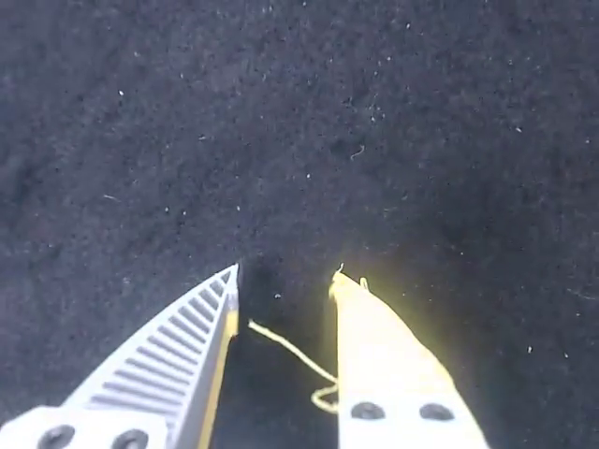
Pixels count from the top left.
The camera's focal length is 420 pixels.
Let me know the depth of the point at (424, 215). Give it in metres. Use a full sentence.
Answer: The point at (424, 215) has a depth from the camera of 0.142 m.
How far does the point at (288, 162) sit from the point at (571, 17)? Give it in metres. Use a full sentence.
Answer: The distance separating the point at (571, 17) and the point at (288, 162) is roughly 0.117 m.
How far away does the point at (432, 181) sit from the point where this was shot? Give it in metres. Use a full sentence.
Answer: The point at (432, 181) is at a depth of 0.143 m.
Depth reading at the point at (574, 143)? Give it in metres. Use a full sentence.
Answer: In camera coordinates, the point at (574, 143) has a depth of 0.150 m.
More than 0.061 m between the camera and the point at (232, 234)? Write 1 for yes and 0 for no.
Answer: 1
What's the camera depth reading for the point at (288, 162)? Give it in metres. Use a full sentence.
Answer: The camera sees the point at (288, 162) at a depth of 0.137 m.
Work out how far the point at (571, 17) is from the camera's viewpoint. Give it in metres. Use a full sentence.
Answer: The image puts the point at (571, 17) at a depth of 0.154 m.
